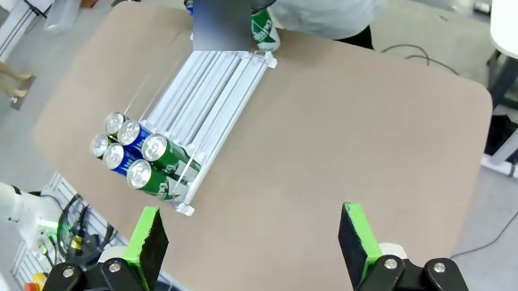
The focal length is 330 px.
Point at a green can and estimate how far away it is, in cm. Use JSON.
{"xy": [145, 178], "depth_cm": 51.5}
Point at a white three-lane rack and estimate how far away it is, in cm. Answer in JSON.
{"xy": [196, 112], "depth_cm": 71.2}
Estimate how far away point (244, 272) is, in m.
0.530
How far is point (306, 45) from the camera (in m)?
0.712
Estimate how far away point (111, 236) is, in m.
0.788
